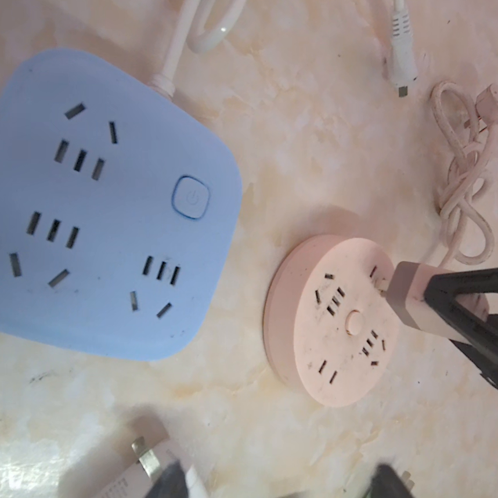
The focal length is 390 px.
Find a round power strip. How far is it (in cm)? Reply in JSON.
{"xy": [331, 322], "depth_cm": 23.1}
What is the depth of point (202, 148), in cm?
16.7
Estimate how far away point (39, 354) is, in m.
0.163
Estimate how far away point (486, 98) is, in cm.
33.6
